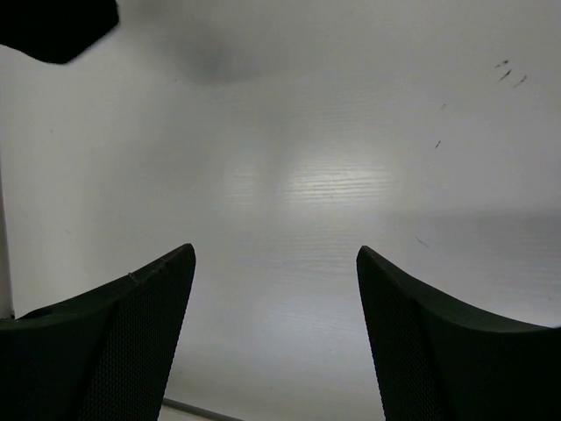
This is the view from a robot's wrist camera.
[request] I'd like the distance from the camera to the surface at x=360, y=193. Write numbers in words.
[reply] thirty-seven centimetres
[request] Given the surface at x=238, y=395 and the surface at x=59, y=239, return the one farther from the camera.
[reply] the surface at x=59, y=239
[request] From the surface at x=59, y=239, how far is the surface at x=228, y=173? Write numbers in words.
[reply] thirty-six centimetres
[request] Is the surface at x=19, y=255 located more distant from the camera compared to the surface at x=216, y=395? Write 1 for yes and 0 for no.
[reply] 1
[request] How far away from the viewer does the surface at x=228, y=173 sit? Write numbers in words.
[reply] forty-three centimetres
